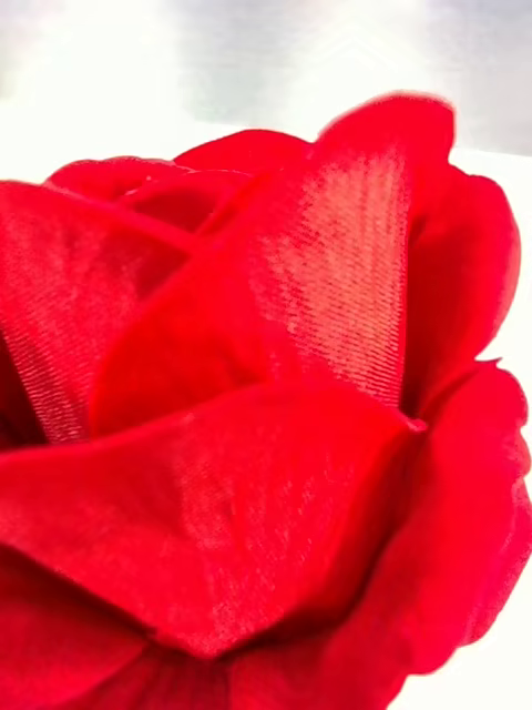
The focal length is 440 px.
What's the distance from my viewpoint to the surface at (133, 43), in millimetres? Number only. 348
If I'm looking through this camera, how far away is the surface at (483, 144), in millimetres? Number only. 363
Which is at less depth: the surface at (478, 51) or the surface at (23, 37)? surface at (23, 37)
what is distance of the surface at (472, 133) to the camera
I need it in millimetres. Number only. 366
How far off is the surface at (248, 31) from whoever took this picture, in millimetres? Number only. 365
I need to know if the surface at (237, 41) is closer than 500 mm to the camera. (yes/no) Yes.
